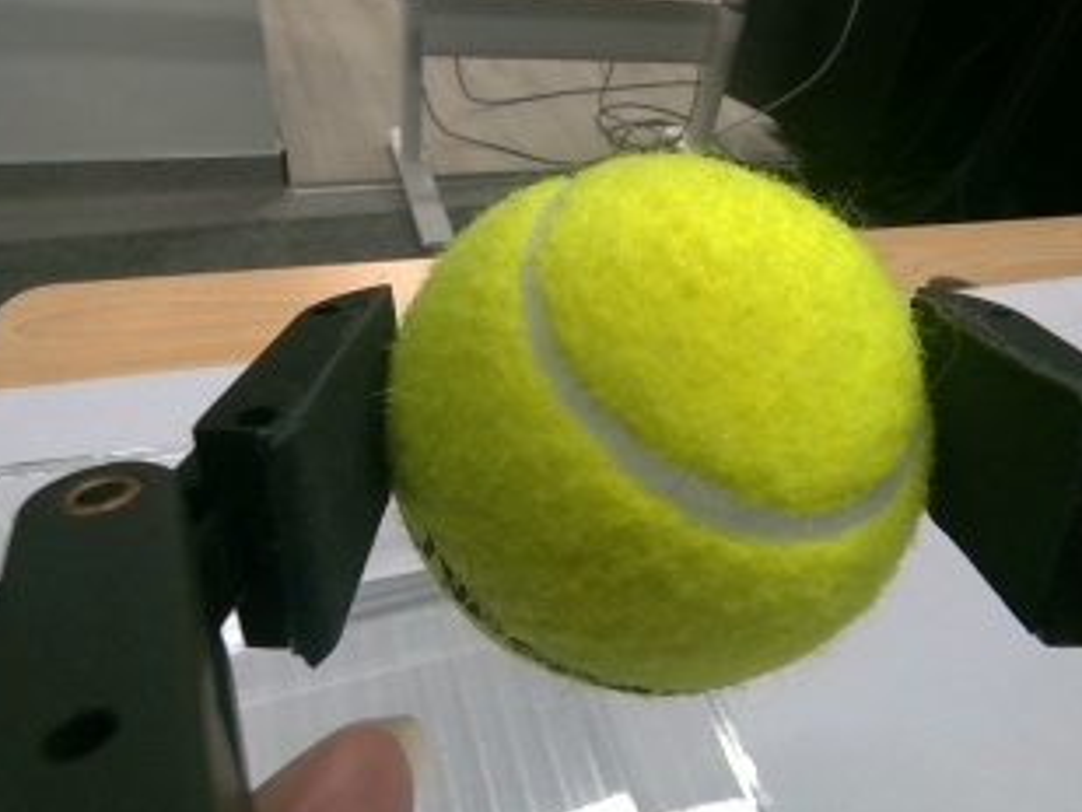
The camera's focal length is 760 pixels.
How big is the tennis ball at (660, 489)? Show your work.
Physical size ≈ 5.4 cm
Opposite edges: (660, 155), (660, 691)
Size in the image = 691 − 155 = 536 px
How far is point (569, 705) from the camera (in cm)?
23.9
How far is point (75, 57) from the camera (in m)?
1.383
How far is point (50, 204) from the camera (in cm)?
148.6
